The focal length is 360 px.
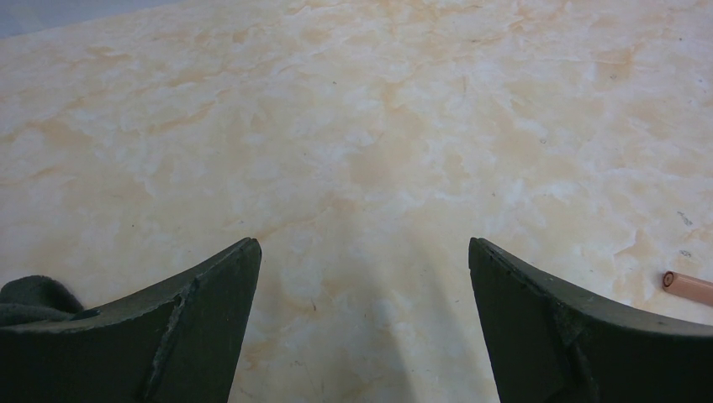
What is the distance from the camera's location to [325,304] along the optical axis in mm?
209

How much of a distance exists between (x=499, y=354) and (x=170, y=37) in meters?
0.39

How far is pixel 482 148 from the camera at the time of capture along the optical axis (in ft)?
0.87

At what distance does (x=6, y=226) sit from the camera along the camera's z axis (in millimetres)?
246

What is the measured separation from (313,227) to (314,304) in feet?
0.16

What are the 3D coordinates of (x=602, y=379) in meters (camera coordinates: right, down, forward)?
(0.044, 0.033, 0.067)

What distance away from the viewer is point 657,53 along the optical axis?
31.1 cm

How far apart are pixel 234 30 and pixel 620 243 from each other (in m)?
0.37

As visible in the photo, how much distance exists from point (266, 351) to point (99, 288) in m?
0.12

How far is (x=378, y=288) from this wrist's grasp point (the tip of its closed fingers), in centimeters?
7.1

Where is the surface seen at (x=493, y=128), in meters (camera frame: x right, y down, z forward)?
(0.099, -0.055, 0.273)

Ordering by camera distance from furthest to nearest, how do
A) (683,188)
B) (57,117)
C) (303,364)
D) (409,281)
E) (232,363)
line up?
(57,117), (683,188), (409,281), (303,364), (232,363)

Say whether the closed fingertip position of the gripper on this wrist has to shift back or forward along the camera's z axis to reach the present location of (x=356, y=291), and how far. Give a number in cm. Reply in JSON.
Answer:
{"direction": "forward", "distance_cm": 6.3}

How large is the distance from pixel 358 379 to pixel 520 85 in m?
0.26

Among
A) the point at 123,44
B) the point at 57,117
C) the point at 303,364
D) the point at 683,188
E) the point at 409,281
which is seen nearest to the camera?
the point at 303,364

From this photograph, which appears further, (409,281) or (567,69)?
(567,69)

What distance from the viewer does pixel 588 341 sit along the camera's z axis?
70 millimetres

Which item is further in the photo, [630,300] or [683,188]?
[683,188]

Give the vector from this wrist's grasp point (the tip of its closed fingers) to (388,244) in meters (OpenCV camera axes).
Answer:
(0.016, 0.008, 0.077)

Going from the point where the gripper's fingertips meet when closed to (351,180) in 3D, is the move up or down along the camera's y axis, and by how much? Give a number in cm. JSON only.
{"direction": "up", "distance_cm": 3.4}

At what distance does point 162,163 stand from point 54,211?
0.08 metres

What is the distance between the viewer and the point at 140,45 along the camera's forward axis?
348mm

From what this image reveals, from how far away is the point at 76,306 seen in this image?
0.688 ft

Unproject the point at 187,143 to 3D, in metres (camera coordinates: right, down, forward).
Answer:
(-0.135, -0.045, 0.278)

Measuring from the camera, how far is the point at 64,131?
29.1 cm

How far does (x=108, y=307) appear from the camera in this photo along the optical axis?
0.08 m

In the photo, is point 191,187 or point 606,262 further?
point 191,187
